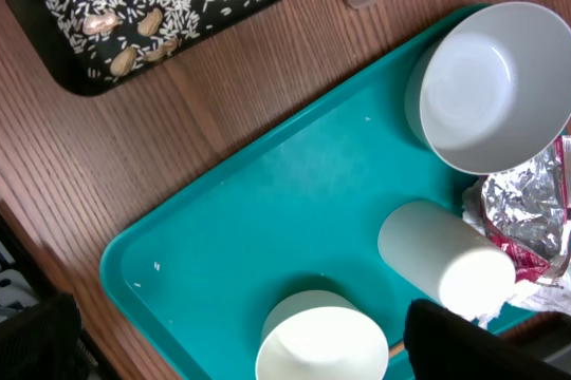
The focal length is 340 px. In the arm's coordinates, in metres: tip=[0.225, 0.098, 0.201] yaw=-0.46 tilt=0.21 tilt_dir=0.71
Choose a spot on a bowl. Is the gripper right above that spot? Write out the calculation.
Bowl: pixel (494, 84)
Going straight down, the gripper lands at: (223, 167)
Offset right in the picture ≈ 0.228 m
Offset up in the picture ≈ 0.072 m
Picture right, in the arm's axes = (cos(yaw), sin(yaw)) = (cos(-0.46), sin(-0.46)) = (0.896, -0.444)
Picture up, in the arm's axes = (-sin(yaw), cos(yaw)) = (0.444, 0.896)
Move = offset right · picture right + offset up · picture up = 0.228 · (0.896, -0.444) + 0.072 · (0.444, 0.896) = (0.236, -0.037) m
Target = tip + move = (0.225, 0.098) + (0.236, -0.037) = (0.461, 0.061) m
Distance to move = √(0.236² + (-0.037)²) = 0.239 m
Lined up (within 0.02 m)? 0.239 ≥ 0.02, so no
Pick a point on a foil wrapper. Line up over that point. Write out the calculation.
Foil wrapper: pixel (530, 193)
Going straight down, the gripper lands at: (223, 167)
Offset right in the picture ≈ 0.245 m
Offset up in the picture ≈ -0.013 m
Picture right, in the arm's axes = (cos(yaw), sin(yaw)) = (cos(-0.46), sin(-0.46)) = (0.896, -0.444)
Picture up, in the arm's axes = (-sin(yaw), cos(yaw)) = (0.444, 0.896)
Move = offset right · picture right + offset up · picture up = 0.245 · (0.896, -0.444) + (-0.013) · (0.444, 0.896) = (0.214, -0.120) m
Target = tip + move = (0.225, 0.098) + (0.214, -0.120) = (0.439, -0.022) m
Distance to move = √(0.214² + (-0.120)²) = 0.245 m
Already lined up (within 0.02 m)? 0.245 ≥ 0.02, so no
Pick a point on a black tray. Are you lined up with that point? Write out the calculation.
Black tray: pixel (78, 64)
Going straight down, the gripper lands at: (223, 167)
Offset right in the picture ≈ -0.112 m
Offset up in the picture ≈ 0.081 m
Picture right, in the arm's axes = (cos(yaw), sin(yaw)) = (cos(-0.46), sin(-0.46)) = (0.896, -0.444)
Picture up, in the arm's axes = (-sin(yaw), cos(yaw)) = (0.444, 0.896)
Move = offset right · picture right + offset up · picture up = -0.112 · (0.896, -0.444) + 0.081 · (0.444, 0.896) = (-0.064, 0.122) m
Target = tip + move = (0.225, 0.098) + (-0.064, 0.122) = (0.161, 0.220) m
Distance to move = √((-0.064)² + 0.122²) = 0.138 m
Lined up (within 0.02 m)? 0.138 ≥ 0.02, so no
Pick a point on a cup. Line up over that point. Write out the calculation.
Cup: pixel (434, 248)
Going straight down, the gripper lands at: (223, 167)
Offset right in the picture ≈ 0.158 m
Offset up in the picture ≈ -0.050 m
Picture right, in the arm's axes = (cos(yaw), sin(yaw)) = (cos(-0.46), sin(-0.46)) = (0.896, -0.444)
Picture up, in the arm's axes = (-sin(yaw), cos(yaw)) = (0.444, 0.896)
Move = offset right · picture right + offset up · picture up = 0.158 · (0.896, -0.444) + (-0.050) · (0.444, 0.896) = (0.119, -0.115) m
Target = tip + move = (0.225, 0.098) + (0.119, -0.115) = (0.344, -0.017) m
Distance to move = √(0.119² + (-0.115)²) = 0.165 m
Already lined up (within 0.02 m)? 0.165 ≥ 0.02, so no
